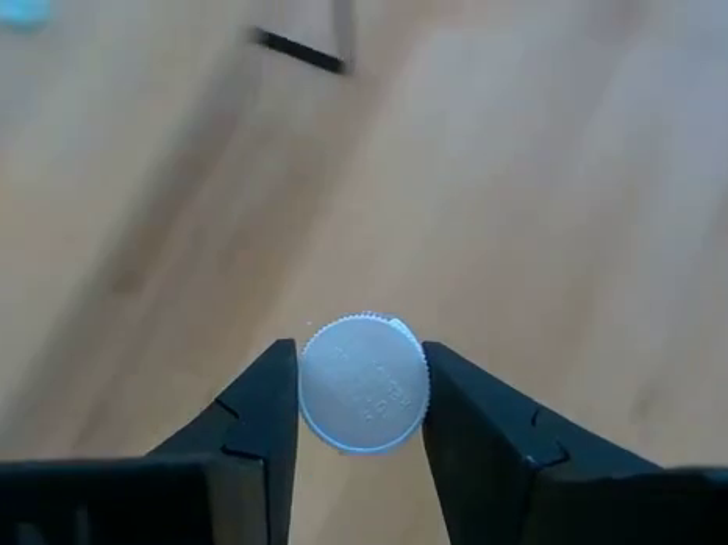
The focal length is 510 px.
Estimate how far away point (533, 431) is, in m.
0.068
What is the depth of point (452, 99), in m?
0.377
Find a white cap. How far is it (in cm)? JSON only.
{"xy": [363, 361], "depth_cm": 9.8}
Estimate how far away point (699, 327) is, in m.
0.322
